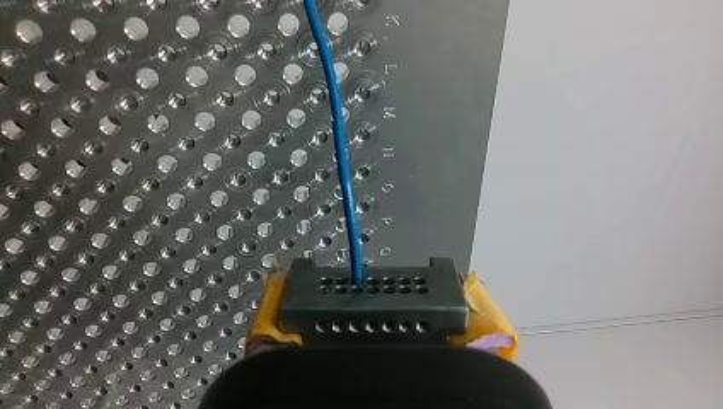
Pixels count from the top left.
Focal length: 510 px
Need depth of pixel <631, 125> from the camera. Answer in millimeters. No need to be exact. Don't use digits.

Nine hundred seventy-two millimetres.

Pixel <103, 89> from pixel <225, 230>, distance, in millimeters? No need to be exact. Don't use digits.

Eighty-five millimetres.

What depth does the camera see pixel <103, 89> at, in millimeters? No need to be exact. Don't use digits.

Two hundred sixteen millimetres.

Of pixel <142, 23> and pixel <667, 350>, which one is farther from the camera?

Pixel <667, 350>.

